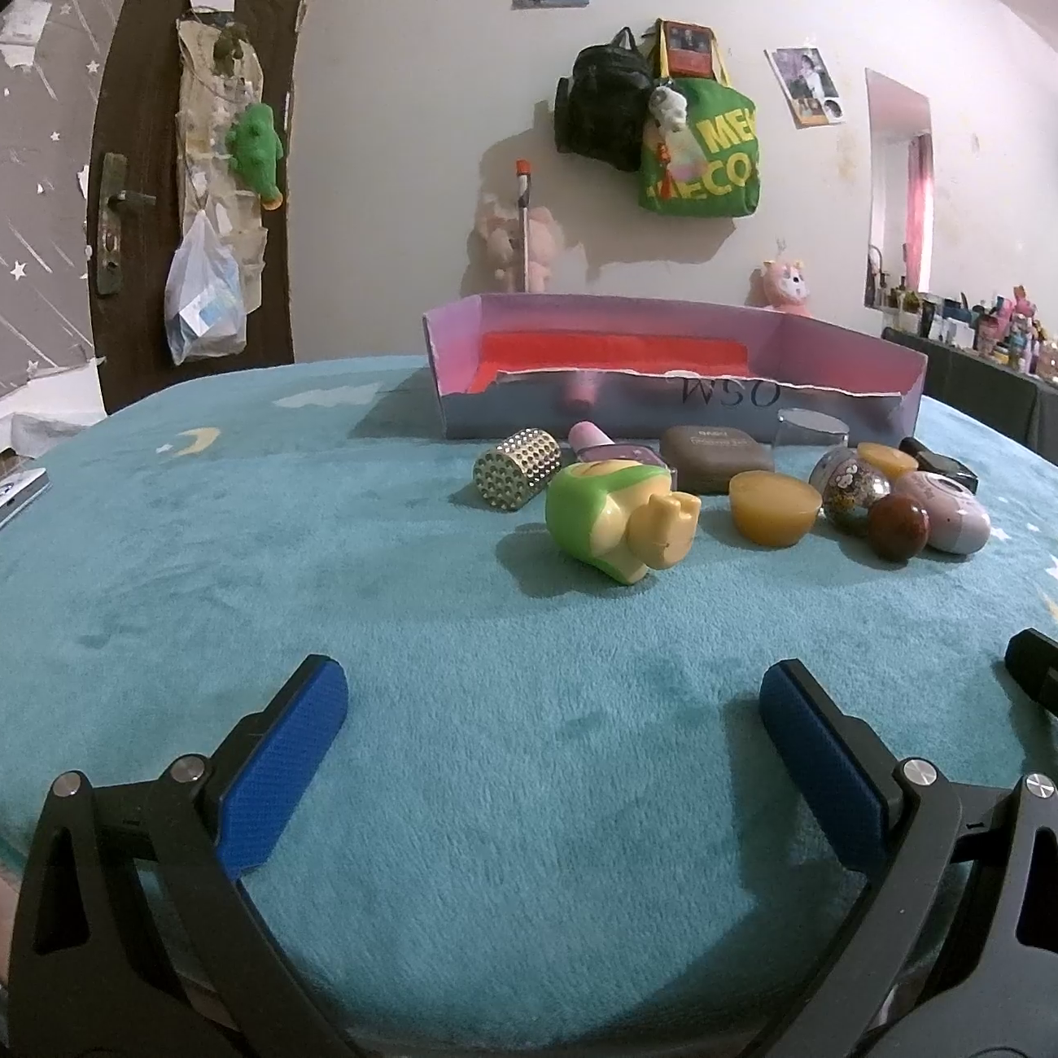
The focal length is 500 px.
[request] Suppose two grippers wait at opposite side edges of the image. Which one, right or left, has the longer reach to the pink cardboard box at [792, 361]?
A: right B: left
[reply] B: left
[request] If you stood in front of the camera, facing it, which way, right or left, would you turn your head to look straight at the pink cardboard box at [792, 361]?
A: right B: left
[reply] B: left
